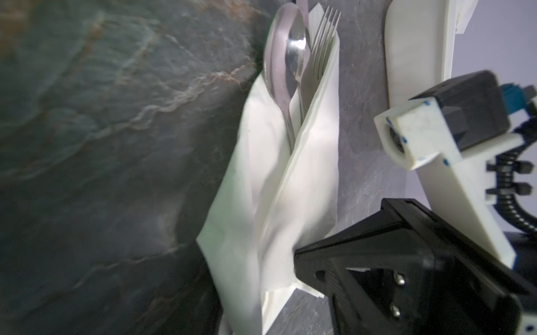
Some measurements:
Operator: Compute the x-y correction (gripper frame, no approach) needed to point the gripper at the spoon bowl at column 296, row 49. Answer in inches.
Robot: 0.6 in right / 3.7 in up.
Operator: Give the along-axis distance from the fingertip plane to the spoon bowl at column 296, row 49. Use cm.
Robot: 6.3 cm.
